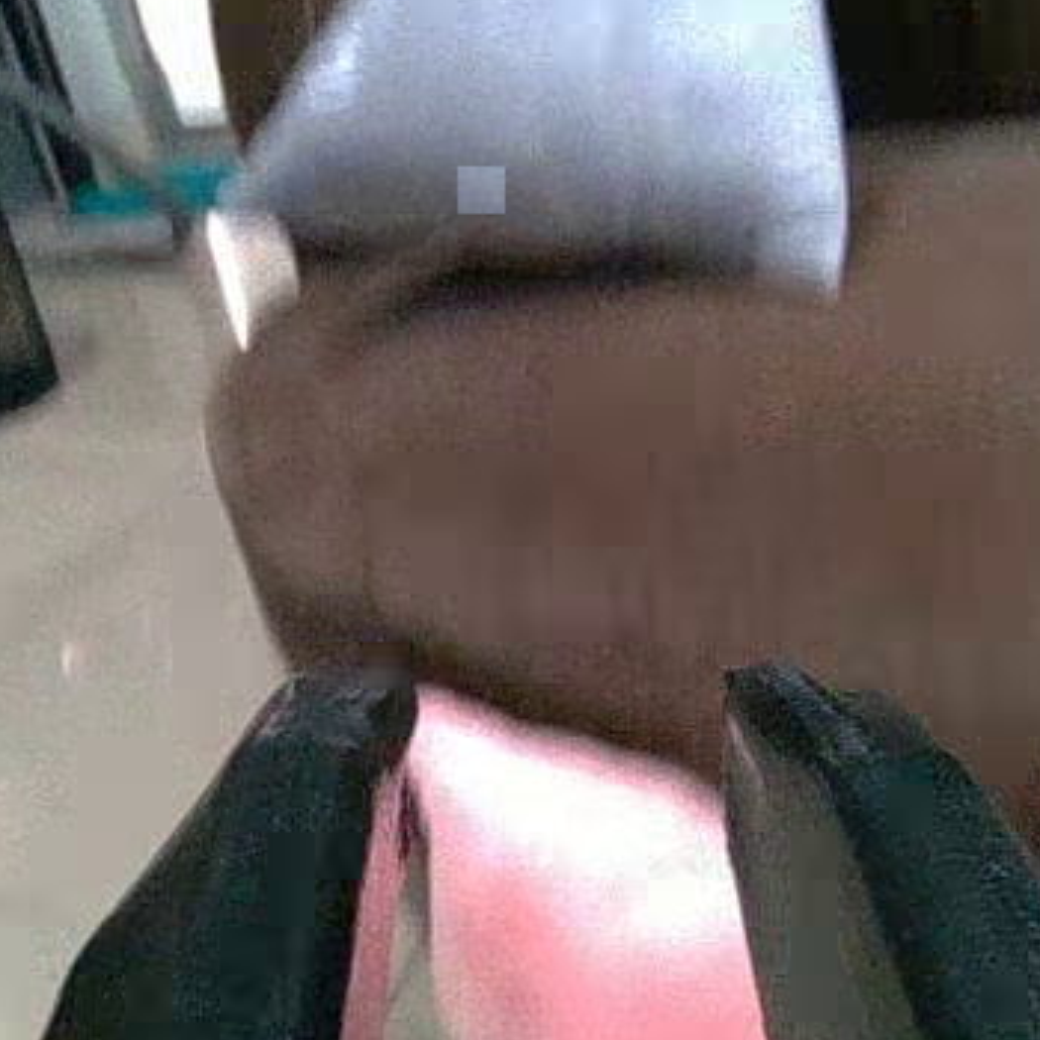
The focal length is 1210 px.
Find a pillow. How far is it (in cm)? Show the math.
Pixel: (572, 66)
Edges: (308, 59), (836, 86)
Size in pixels = √((836 − 308)² + (86 − 59)²) = 529 px
Real size ≈ 22.1 cm
Distance = focal length × real size ÷ size in pixels = 1210 × 22.1 ÷ 529 = 50.6 cm
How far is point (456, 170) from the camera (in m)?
0.494
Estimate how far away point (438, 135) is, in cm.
48.9
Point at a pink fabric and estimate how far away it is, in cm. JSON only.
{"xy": [592, 982], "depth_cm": 33.2}
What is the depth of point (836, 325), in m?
0.469
